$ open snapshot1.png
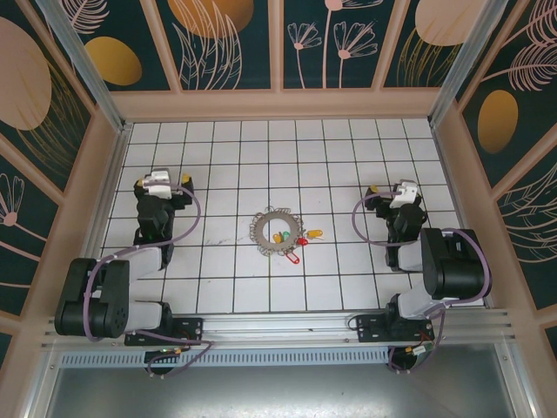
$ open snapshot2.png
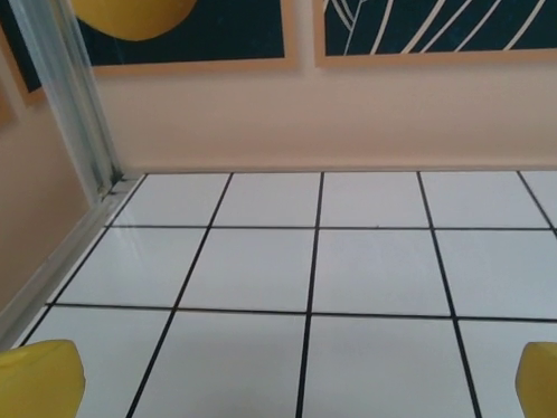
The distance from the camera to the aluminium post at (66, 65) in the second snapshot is 0.468 m.
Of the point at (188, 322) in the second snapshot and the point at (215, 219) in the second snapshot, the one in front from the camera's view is the point at (188, 322) in the second snapshot.
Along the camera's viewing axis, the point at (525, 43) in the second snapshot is 0.411 m out.
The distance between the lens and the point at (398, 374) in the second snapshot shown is 0.269 m.
